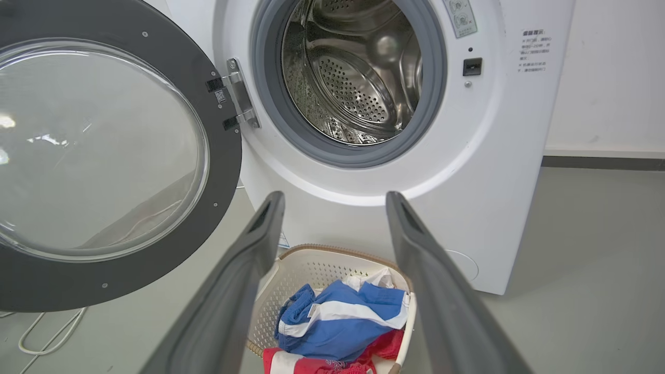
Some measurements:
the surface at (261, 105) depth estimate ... 52.7 cm.
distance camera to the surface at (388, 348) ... 46.0 cm.
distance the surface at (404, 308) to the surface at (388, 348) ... 8.3 cm.
